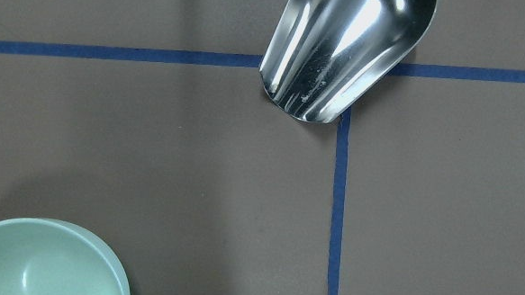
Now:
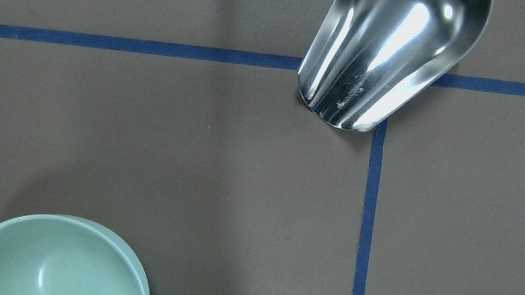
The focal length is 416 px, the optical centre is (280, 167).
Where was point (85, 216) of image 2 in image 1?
[65, 219]
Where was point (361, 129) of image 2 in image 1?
[325, 121]
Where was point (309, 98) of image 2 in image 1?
[272, 92]
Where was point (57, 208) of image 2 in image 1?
[38, 212]
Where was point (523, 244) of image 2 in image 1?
[489, 223]
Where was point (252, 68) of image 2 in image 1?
[218, 68]
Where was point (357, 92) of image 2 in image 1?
[320, 85]
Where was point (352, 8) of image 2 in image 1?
[308, 3]
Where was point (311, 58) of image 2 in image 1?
[272, 54]
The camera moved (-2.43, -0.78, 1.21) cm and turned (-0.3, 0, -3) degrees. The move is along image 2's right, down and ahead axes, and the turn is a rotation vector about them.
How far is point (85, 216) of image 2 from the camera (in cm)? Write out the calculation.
In image 1: (65, 219)
Lens distortion: small
Without the rotation = (65, 219) rotated by (0.3, 0, 3) degrees = (63, 205)
Parallax in x = 63 - 85 = -22 px
Pixels from centre = 63 - 280 = -217 px
Depth = (focal length * move right - pixels from centre * move ahead) / parallax = (416 * (-2.43) - (-217) * 1.21) / (-22) = (-1010.88 - (-262.57)) / (-22) = -748.31 / (-22) = 34.0 cm
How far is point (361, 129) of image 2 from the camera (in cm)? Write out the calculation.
In image 1: (325, 121)
Lens distortion: small
Without the rotation = (325, 121) rotated by (0.3, 0, 3) degrees = (327, 121)
Parallax in x = 327 - 361 = -34 px
Pixels from centre = 327 - 280 = 47 px
Depth = (focal length * move right - pixels from centre * move ahead) / parallax = (416 * (-2.43) - 47 * 1.21) / (-34) = (-1010.88 - 56.87) / (-34) = -1067.75 / (-34) = 31.4 cm
